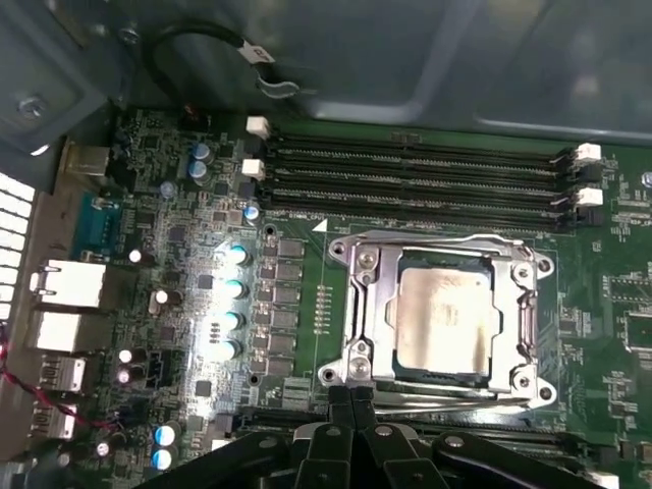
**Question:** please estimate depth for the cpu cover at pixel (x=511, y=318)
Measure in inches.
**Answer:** 6.8 in.

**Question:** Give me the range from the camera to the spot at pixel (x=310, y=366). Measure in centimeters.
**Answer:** It's roughly 17.5 cm from the lens.

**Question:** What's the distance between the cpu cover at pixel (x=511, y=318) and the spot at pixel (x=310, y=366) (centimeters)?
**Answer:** About 8.9 cm, straight-line.

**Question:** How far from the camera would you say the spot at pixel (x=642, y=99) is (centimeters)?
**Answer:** 16.2 cm, roughly.

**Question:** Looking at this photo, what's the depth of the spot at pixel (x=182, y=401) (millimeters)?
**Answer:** The spot at pixel (x=182, y=401) sits about 172 mm away.

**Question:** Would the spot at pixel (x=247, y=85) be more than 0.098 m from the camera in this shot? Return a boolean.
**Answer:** True

